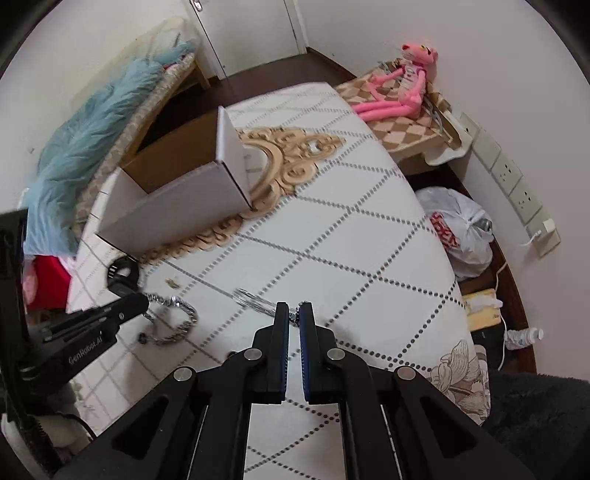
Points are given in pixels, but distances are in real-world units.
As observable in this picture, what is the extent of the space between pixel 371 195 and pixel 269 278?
12.4 cm

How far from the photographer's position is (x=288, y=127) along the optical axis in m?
0.288

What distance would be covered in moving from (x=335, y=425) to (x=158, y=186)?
0.370m

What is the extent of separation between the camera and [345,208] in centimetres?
20.7

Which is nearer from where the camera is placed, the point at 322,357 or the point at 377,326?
the point at 322,357

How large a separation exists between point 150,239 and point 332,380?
248mm

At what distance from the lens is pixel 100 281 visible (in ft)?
0.827

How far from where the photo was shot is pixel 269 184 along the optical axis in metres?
0.244

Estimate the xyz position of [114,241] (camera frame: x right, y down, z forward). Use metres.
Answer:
(-0.213, -0.012, 0.210)

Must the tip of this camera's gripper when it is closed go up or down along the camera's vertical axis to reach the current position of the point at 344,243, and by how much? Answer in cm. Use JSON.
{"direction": "up", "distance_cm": 4.3}

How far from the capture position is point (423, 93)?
0.476 m

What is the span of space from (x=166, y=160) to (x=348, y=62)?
56.02 inches

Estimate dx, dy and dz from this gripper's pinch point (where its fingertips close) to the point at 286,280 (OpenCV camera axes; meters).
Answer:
(-0.007, -0.012, 0.061)

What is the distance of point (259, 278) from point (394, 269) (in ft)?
0.375

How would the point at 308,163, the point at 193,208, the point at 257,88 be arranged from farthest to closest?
the point at 257,88 > the point at 308,163 > the point at 193,208

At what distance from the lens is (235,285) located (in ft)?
0.652

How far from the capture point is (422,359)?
5.31 inches

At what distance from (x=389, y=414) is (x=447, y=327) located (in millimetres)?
125

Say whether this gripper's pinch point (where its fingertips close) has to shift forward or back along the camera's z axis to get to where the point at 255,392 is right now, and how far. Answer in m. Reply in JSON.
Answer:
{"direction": "back", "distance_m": 0.069}

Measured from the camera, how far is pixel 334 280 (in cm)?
18.0

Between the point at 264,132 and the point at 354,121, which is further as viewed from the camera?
the point at 264,132

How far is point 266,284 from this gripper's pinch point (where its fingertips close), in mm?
68

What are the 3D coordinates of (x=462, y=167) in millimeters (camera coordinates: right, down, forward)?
(545, -268, 544)

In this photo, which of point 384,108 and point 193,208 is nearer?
point 193,208

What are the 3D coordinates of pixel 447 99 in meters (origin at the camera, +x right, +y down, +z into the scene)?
(0.478, -0.470, 0.461)

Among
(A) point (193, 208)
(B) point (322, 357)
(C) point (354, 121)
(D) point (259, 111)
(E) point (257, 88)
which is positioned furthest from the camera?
(E) point (257, 88)

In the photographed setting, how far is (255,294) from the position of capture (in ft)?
0.625
